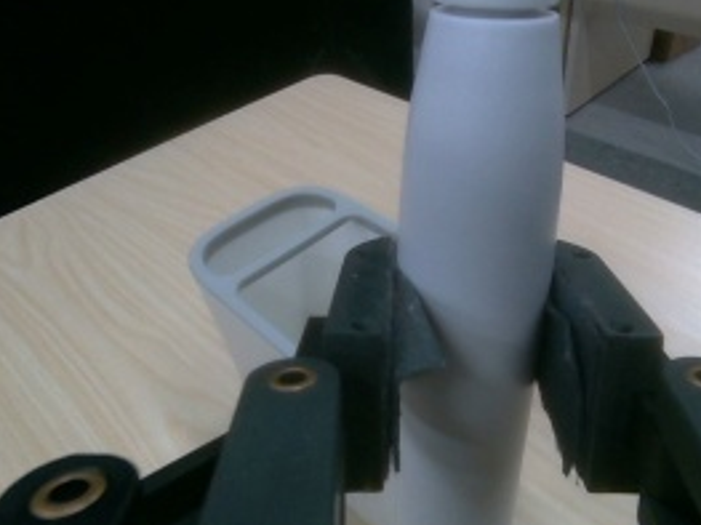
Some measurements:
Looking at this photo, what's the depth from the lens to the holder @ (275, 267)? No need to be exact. Its depth is about 254 millimetres.
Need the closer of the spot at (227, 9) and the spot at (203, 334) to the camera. The spot at (203, 334), it seems.
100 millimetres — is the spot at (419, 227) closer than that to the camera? Yes
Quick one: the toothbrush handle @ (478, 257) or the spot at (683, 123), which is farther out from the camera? That would be the spot at (683, 123).
